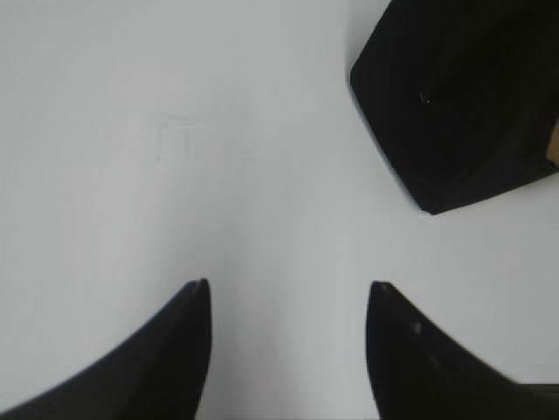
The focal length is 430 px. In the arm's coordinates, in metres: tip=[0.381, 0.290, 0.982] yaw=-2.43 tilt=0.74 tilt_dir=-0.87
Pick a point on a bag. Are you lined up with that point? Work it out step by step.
Bag: pixel (454, 96)
Where the gripper would land if lowered vertically: (282, 348)
Offset right in the picture: about 0.100 m
Offset up in the picture: about 0.137 m
Picture right, in the arm's axes = (cos(yaw), sin(yaw)) = (cos(-2.43), sin(-2.43)) = (-0.757, -0.653)
Picture up, in the arm's axes = (-sin(yaw), cos(yaw)) = (0.653, -0.757)
Move = offset right * picture right + offset up * picture up = 0.100 * (-0.757, -0.653) + 0.137 * (0.653, -0.757) = (0.014, -0.169) m
New position = tip + move = (0.381, 0.290) + (0.014, -0.169) = (0.395, 0.121) m
Distance to move = sqrt(0.014^2 + (-0.169)^2) = 0.170 m
Lined up (within 0.02 m)? 0.170 >= 0.02, so no
